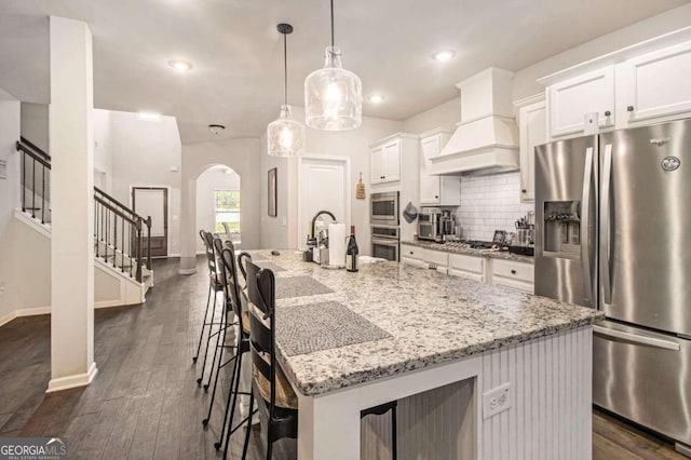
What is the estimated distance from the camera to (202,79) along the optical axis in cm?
363

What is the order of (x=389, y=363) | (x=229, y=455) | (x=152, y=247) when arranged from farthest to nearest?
(x=152, y=247)
(x=229, y=455)
(x=389, y=363)

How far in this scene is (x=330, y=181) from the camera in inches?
189

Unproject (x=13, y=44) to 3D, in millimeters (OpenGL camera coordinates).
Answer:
(-2868, 1600, -2867)

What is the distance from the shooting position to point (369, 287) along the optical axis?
5.90ft

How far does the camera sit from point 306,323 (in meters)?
1.22

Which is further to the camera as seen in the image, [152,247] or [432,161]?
[152,247]

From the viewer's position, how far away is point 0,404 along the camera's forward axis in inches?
89.9

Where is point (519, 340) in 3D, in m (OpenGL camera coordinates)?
(0.57, -0.36, -1.09)

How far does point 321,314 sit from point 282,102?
146 inches

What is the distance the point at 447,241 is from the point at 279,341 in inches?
134

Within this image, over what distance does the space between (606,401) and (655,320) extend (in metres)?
0.63

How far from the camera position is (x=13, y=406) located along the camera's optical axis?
2266mm

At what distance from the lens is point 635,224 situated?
1999 millimetres

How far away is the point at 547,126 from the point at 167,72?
367cm

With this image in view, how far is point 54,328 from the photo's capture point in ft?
8.20

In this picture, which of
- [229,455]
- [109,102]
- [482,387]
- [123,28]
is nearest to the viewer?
[482,387]

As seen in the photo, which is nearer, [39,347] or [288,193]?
[39,347]

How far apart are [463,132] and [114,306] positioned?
5.11m

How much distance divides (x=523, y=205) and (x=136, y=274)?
5.25 m

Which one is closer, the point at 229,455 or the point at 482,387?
the point at 482,387

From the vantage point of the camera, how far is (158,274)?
23.7 ft

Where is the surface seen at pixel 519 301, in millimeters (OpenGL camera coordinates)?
(775, -319, -1475)
